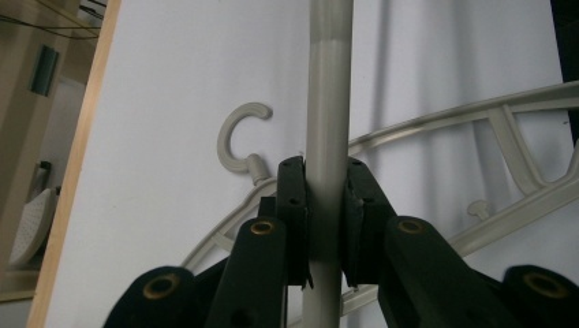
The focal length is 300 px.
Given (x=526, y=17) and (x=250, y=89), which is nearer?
(x=526, y=17)

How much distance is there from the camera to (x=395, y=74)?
207 millimetres

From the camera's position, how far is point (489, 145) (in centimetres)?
16.9

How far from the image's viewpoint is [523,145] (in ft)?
0.480

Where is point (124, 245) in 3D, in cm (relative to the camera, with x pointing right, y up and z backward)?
(-17.8, -8.8, -31.8)

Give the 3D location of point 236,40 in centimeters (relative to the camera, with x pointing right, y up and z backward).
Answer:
(-5.4, 12.5, -29.9)

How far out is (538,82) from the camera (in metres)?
0.162

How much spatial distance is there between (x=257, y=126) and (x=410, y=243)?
20.9 centimetres

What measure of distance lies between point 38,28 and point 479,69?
1665mm

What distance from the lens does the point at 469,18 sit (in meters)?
0.189

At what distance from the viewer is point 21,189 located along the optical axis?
44.93 inches

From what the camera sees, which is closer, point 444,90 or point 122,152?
point 444,90

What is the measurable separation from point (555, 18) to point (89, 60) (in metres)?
1.968

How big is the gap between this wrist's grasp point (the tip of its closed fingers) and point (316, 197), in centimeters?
2.2

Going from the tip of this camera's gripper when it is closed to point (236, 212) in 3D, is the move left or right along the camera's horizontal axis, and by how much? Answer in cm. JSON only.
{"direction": "left", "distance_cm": 5.3}

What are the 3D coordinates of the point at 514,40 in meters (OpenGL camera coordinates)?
(0.132, 0.073, -0.173)

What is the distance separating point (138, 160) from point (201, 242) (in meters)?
0.149

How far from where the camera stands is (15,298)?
1096 mm

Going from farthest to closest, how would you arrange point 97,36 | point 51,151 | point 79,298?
point 51,151, point 97,36, point 79,298

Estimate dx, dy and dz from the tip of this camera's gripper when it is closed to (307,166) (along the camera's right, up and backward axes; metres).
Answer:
(-0.004, 0.007, 0.020)

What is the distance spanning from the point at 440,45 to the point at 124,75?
384 millimetres

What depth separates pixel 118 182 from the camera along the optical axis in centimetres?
35.0

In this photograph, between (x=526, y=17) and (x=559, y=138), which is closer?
(x=559, y=138)

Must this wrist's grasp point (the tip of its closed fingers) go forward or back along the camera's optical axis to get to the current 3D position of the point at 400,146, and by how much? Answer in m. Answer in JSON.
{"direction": "forward", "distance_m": 0.081}

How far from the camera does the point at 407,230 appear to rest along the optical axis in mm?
71

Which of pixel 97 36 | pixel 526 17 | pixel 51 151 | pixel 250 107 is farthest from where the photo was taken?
pixel 51 151

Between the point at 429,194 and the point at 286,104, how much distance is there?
0.433 feet
